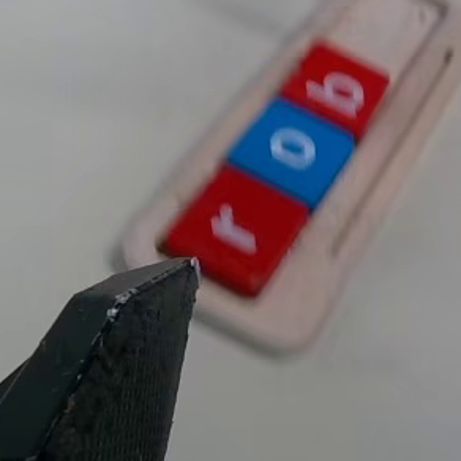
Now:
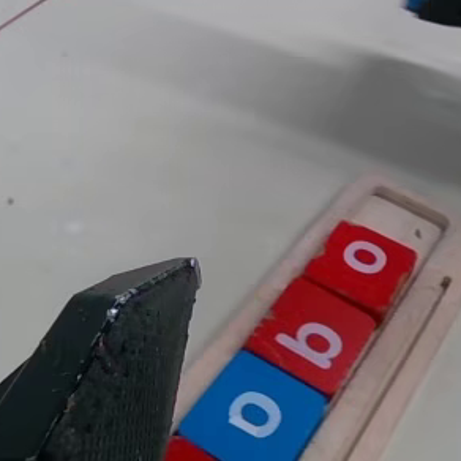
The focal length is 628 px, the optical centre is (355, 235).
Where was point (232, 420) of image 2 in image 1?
[277, 152]
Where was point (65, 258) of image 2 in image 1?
[130, 10]
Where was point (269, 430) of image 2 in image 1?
[308, 163]
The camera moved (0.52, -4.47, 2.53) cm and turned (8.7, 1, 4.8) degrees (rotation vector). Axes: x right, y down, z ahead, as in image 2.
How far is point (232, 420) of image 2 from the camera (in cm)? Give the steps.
Same point in image 1: (277, 152)
Lens distortion: small
Without the rotation = (277, 152) rotated by (-8.7, -1, -4.8) degrees = (264, 255)
Shift in y = 255 - 420 = -165 px
Pixels from centre = 255 - 235 = 20 px
Depth = (focal length * move down - pixels from centre * move ahead) / shift = (628 * (-4.47) - 20 * 2.53) / (-165) = (-2807.16 - 50.6) / (-165) = -2857.76 / (-165) = 17.3 cm
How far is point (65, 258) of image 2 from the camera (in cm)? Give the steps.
Same point in image 1: (130, 10)
Lens distortion: small
Without the rotation = (130, 10) rotated by (-8.7, -1, -4.8) degrees = (113, 131)
Shift in y = 131 - 258 = -127 px
Pixels from centre = 131 - 235 = -104 px
Depth = (focal length * move down - pixels from centre * move ahead) / shift = (628 * (-4.47) - (-104) * 2.53) / (-127) = (-2807.16 - (-263.12)) / (-127) = -2544.04 / (-127) = 20.0 cm
